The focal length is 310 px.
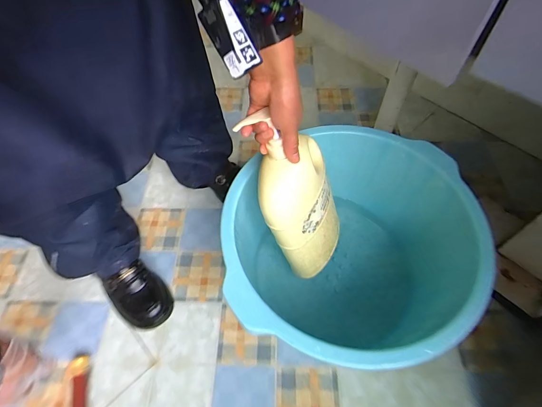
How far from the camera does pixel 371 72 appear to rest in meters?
0.926

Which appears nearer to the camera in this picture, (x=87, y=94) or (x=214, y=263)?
(x=87, y=94)

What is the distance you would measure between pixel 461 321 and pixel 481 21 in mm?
328

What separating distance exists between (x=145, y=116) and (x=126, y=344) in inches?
15.95

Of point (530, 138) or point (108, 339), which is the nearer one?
point (108, 339)

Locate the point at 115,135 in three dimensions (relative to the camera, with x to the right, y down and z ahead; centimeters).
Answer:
(-21.9, -9.6, 44.3)

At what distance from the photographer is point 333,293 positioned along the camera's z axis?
58.2cm

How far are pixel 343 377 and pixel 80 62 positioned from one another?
0.600 metres

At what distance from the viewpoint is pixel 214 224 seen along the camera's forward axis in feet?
2.260

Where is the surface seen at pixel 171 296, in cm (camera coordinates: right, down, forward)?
(-19.4, 18.1, 61.3)

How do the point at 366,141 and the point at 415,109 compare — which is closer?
the point at 366,141

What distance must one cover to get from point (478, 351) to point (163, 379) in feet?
1.801

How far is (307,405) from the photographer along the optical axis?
51.1 centimetres

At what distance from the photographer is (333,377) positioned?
53.1 centimetres

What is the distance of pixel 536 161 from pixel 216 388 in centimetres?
82.4

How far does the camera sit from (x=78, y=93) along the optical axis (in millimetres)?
390

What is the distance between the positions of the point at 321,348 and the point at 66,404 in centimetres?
46.2

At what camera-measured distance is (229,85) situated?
97.1cm

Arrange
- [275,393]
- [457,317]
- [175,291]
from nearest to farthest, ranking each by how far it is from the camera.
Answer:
1. [457,317]
2. [275,393]
3. [175,291]

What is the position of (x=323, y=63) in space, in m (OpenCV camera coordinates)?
(0.162, -0.434, 0.977)

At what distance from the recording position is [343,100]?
0.907m

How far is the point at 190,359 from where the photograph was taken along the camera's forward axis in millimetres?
553

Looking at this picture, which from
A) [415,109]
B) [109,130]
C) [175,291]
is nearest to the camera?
[109,130]
